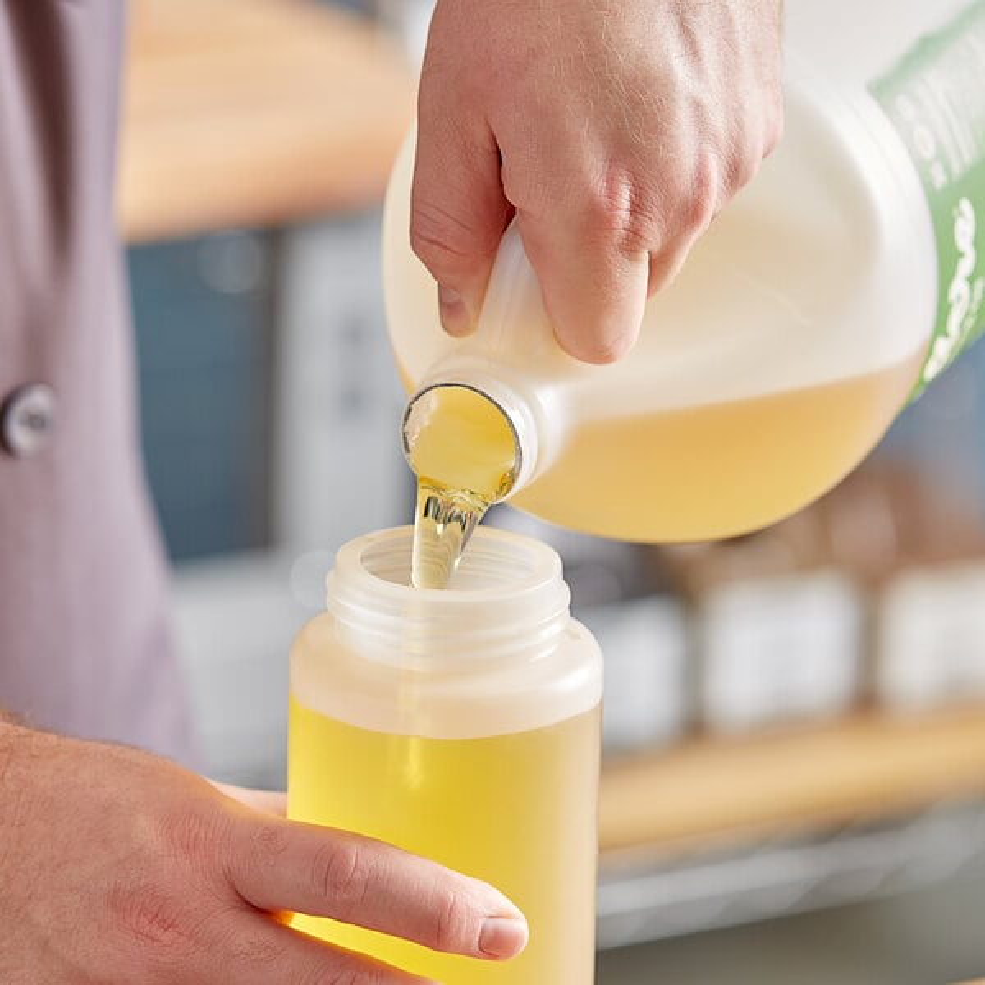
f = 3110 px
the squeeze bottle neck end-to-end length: 61 mm
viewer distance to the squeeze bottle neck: 777 mm
